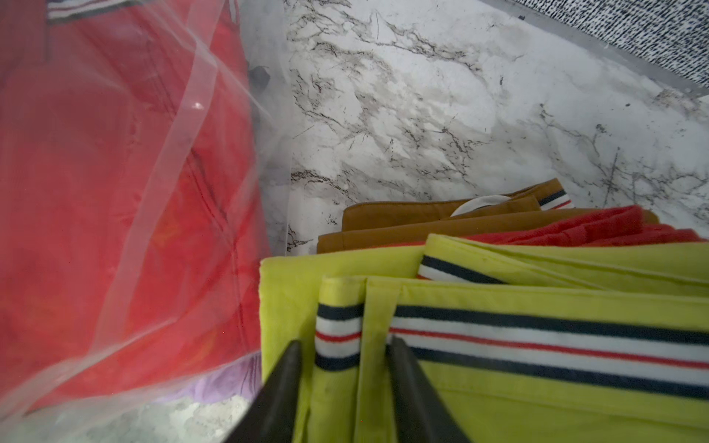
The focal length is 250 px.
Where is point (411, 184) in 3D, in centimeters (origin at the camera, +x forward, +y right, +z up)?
(22.5, 6.0, 2.6)

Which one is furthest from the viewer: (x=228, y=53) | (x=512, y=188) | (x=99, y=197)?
(x=512, y=188)

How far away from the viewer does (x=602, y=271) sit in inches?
3.78

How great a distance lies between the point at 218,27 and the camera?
0.516 ft

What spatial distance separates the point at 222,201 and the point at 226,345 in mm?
74

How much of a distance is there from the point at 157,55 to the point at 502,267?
19.3cm

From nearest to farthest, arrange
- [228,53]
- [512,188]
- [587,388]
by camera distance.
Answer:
[587,388], [228,53], [512,188]

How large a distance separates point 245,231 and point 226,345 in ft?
0.194

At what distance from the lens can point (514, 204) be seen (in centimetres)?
18.7

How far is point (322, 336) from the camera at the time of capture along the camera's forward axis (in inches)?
3.40

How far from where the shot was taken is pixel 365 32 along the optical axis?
0.826 feet

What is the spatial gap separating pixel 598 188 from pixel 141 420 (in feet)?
1.405

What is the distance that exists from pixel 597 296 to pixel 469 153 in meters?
0.169

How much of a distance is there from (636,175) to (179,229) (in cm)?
36.5

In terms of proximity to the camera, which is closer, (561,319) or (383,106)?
(561,319)

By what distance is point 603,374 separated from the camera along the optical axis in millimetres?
82

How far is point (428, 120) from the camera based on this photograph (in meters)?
0.235

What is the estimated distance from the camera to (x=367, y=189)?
22.5 cm

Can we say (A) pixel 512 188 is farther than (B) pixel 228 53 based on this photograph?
Yes

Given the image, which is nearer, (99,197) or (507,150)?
(99,197)

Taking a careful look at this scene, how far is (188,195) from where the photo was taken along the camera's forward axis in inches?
5.00

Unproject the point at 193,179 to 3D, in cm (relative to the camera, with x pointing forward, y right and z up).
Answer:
(12.9, -7.9, 1.8)

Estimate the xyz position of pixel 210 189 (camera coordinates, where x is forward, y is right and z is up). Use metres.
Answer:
(0.134, -0.073, 0.013)
